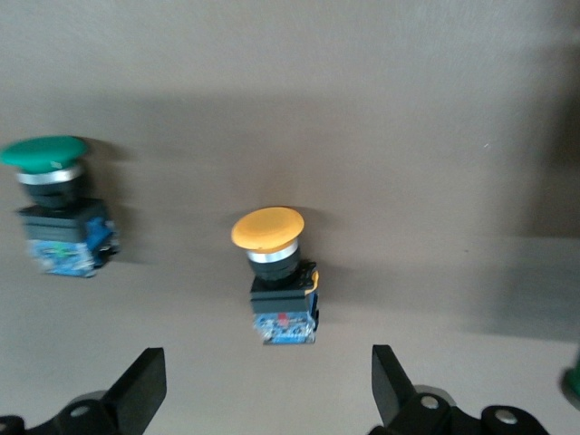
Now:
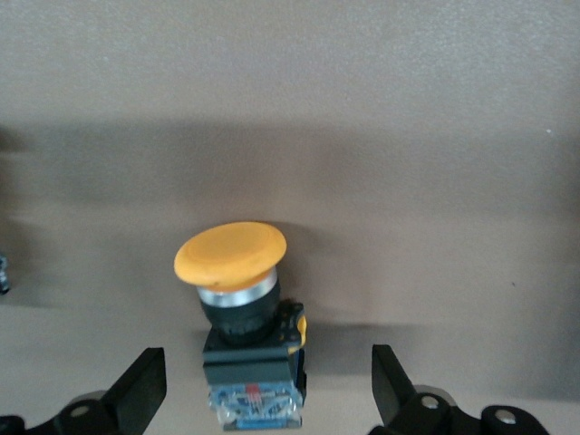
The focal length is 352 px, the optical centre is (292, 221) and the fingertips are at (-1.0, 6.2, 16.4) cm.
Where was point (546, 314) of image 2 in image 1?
[491, 273]
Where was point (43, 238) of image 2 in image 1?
[141, 217]
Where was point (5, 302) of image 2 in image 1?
[115, 260]
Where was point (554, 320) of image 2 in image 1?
[497, 277]
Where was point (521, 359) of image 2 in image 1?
[475, 305]
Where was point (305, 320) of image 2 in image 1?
[318, 273]
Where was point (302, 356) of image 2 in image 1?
[316, 299]
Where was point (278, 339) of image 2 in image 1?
[298, 284]
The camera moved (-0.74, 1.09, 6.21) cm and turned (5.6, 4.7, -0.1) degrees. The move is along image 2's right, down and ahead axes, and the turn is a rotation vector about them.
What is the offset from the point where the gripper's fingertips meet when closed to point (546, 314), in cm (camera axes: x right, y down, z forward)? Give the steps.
Same point in image 1: (491, 273)
Lens distortion: small
Without the rotation = (491, 273) rotated by (-5.6, -4.7, 0.1) degrees = (458, 306)
Shift in x = 458 - 546 = -88 px
Pixels from centre = 458 - 292 = 166 px
Depth = (focal length * move right - pixels from centre * move ahead) / shift = (352 * (-0.74) - 166 * 6.21) / (-88) = (-260.48 - 1030.86) / (-88) = -1291.34 / (-88) = 14.7 cm
Right of the camera = (x - centre x) * depth / focal length = (546 - 292) * 14.7 / 352 = 10.6 cm
Down from the camera = (y - centre y) * depth / focal length = (314 - 221) * 14.7 / 352 = 3.9 cm
From the fingertips = (right, down, depth) - fingertips = (10.6, 3.9, 14.7) - (-1.0, 6.2, 16.4) = (11.6, -2.3, -1.7) cm
Between the fingers? no
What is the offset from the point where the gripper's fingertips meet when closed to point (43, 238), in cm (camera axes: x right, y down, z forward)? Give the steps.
Same point in image 1: (141, 217)
Lens distortion: small
Without the rotation = (141, 217) rotated by (-5.6, -4.7, 0.1) degrees = (105, 252)
Shift in x = 105 - 43 = 62 px
Pixels from centre = 105 - 292 = -187 px
Depth = (focal length * move right - pixels from centre * move ahead) / shift = (352 * (-0.74) - (-187) * 6.21) / 62 = (-260.48 - (-1161.27)) / 62 = 900.79 / 62 = 14.5 cm
Right of the camera = (x - centre x) * depth / focal length = (43 - 292) * 14.5 / 352 = -10.3 cm
Down from the camera = (y - centre y) * depth / focal length = (238 - 221) * 14.5 / 352 = 0.7 cm
From the fingertips = (right, down, depth) - fingertips = (-10.3, 0.7, 14.5) - (-1.0, 6.2, 16.4) = (-9.3, -5.5, -1.9) cm
Between the fingers? no
